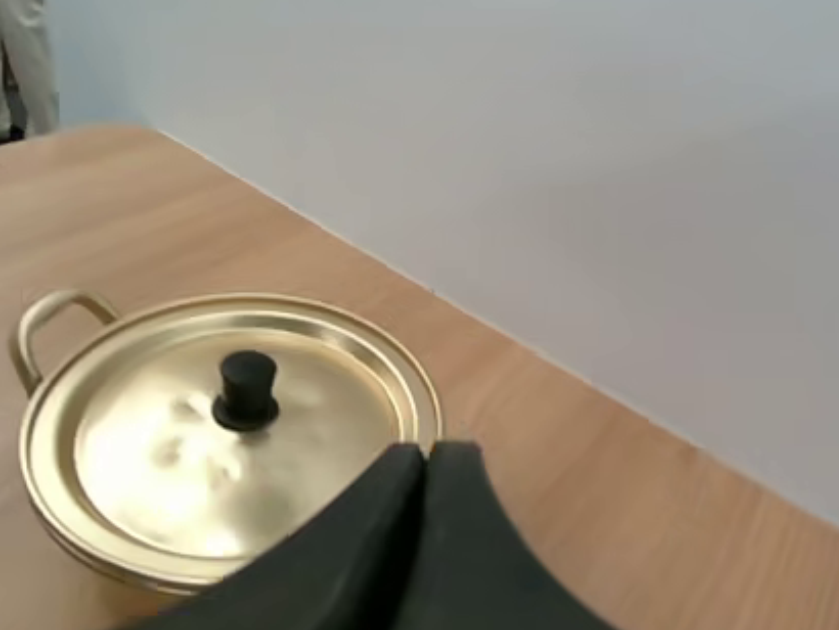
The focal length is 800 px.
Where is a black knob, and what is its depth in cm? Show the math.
Position in the image: (246, 408)
Opposite edges: (245, 352), (245, 430)
Size in the image = 430 - 352 = 78 px
Actual size ≈ 3.2 cm
Depth = focal length × actual size / size in the image = 800 × 3.2 / 78 = 32.8 cm
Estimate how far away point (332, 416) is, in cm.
34.6
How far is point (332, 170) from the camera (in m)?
0.575
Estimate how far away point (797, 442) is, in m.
0.449
